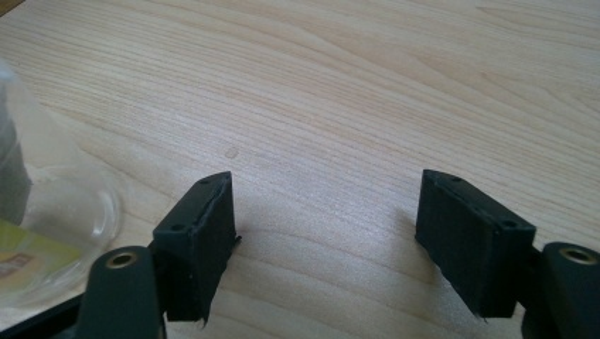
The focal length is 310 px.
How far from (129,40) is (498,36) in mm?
194

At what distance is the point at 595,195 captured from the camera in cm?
11.4

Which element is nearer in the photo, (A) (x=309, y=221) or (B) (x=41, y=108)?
(A) (x=309, y=221)

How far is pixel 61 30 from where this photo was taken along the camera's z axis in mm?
165

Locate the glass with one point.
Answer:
[50, 212]

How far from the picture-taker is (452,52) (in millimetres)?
154

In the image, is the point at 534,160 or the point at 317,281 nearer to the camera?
the point at 317,281

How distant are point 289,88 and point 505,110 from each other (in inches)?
3.81

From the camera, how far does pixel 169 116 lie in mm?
134

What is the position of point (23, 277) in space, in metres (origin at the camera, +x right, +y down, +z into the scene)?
(-0.080, 0.031, 0.088)

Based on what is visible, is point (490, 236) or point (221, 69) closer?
point (490, 236)

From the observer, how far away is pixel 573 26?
164mm

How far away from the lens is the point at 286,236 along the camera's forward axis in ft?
0.350

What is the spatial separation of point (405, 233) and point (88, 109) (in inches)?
5.62

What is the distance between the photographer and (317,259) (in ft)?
0.337

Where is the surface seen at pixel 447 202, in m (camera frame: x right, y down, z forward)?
(0.037, 0.008, 0.077)

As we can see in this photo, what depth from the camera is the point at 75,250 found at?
0.102m

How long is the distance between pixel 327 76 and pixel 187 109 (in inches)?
2.60
